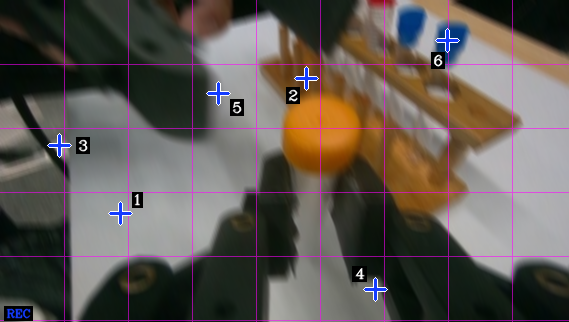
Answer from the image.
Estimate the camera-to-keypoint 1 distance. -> 240 mm or so.
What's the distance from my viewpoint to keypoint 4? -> The camera is 194 mm from keypoint 4.
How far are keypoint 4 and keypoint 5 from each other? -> Roughly 254 mm.
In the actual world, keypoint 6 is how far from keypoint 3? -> ~1485 mm
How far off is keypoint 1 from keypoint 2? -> The distance is about 219 mm.
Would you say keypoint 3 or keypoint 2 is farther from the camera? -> I think keypoint 3.
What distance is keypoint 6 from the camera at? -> About 166 mm from the camera.
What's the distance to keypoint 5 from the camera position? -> The camera is 334 mm from keypoint 5.
